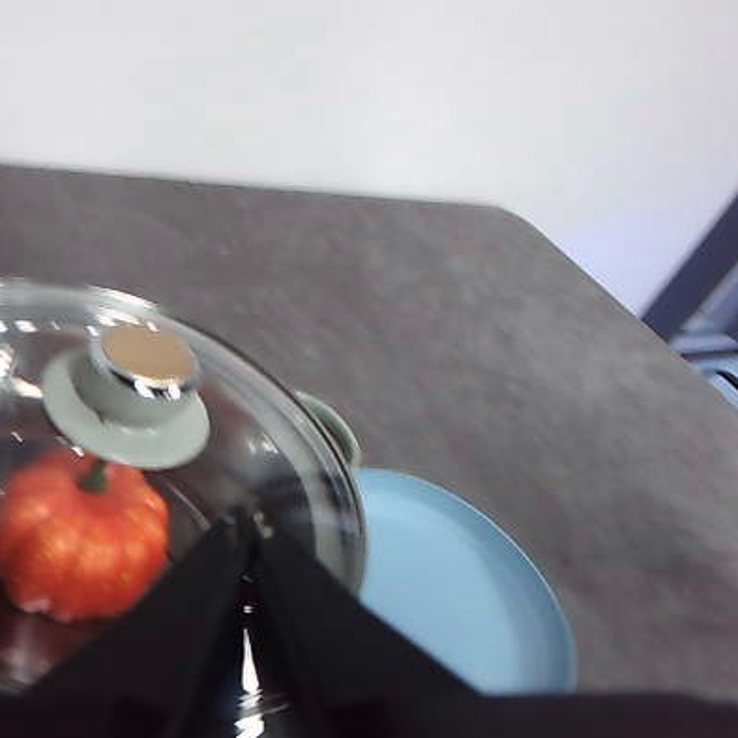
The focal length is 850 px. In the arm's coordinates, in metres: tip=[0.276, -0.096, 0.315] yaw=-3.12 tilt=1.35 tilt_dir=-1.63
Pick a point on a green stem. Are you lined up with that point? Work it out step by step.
Green stem: at (90, 482)
Going straight down, the gripper lands: below the picture
Offset right in the picture ≈ -0.012 m
Offset up in the picture ≈ 0.187 m
Picture right, in the arm's axes = (cos(yaw), sin(yaw)) = (cos(-3.12), sin(-3.12)) = (-1.000, -0.022)
Picture up, in the arm's axes = (-sin(yaw), cos(yaw)) = (0.022, -1.000)
Move = offset right * picture right + offset up * picture up = -0.012 * (-1.000, -0.022) + 0.187 * (0.022, -1.000) = (0.016, -0.187) m
Goal = tip + move = (0.276, -0.096) + (0.016, -0.187) = (0.292, -0.283) m
Distance to move = sqrt(0.016^2 + (-0.187)^2) = 0.188 m
Lined up (within 0.02 m)? 0.188 >= 0.02, so no
